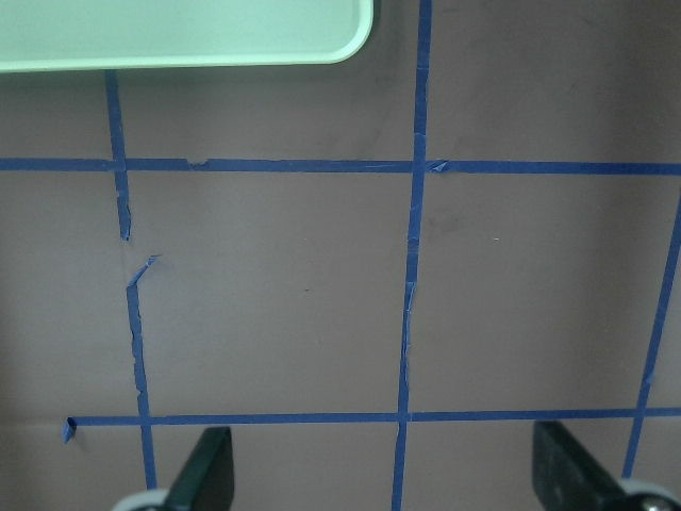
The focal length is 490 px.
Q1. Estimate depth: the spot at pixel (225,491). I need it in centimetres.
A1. approx. 13.4 cm

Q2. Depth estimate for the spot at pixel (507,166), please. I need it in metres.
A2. approx. 0.415 m

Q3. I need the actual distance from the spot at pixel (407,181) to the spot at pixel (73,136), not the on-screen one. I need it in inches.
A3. approx. 10.6 in

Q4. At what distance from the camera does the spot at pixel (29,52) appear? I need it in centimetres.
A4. approx. 37.1 cm

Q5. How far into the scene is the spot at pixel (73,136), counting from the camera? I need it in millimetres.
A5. approx. 391 mm

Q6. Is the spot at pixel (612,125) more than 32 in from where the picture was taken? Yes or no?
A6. no

